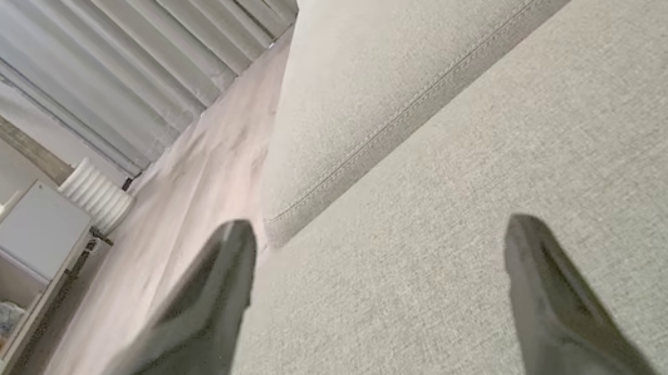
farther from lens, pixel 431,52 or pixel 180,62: Pixel 180,62.
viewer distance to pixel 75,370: 7.1 ft.
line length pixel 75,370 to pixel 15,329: 1.8 ft.
